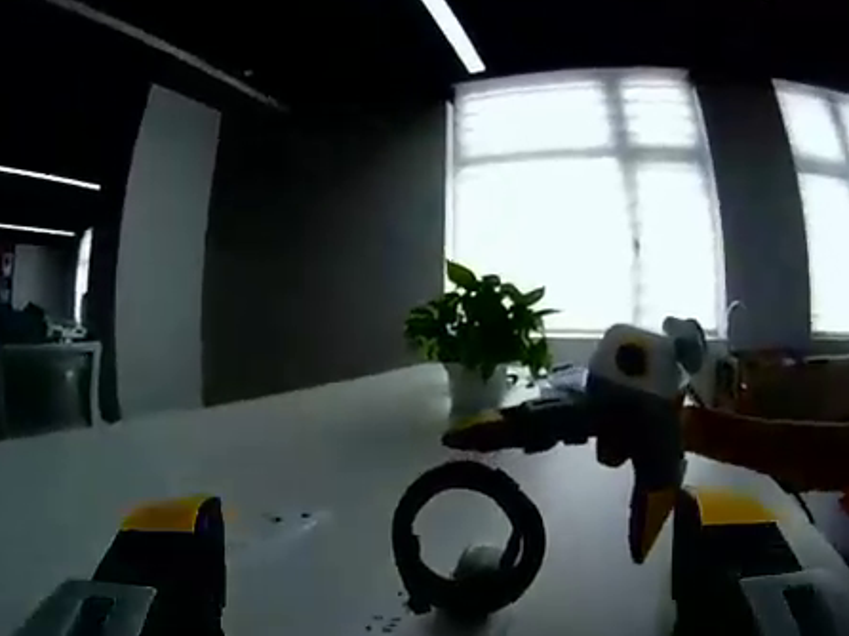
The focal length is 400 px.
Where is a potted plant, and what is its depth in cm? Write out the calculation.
Position in the image: (482, 328)
Edges: (430, 359), (542, 291)
Size in the image = sqrt((542 - 430)^2 + (359 - 291)^2) = 131 px
Physical size: about 33.1 cm
Depth = focal length * physical size / size in the image = 400 * 33.1 / 131 = 101.1 cm
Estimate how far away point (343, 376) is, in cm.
258.8
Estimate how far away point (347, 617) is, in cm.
23.6
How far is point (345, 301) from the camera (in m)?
2.601
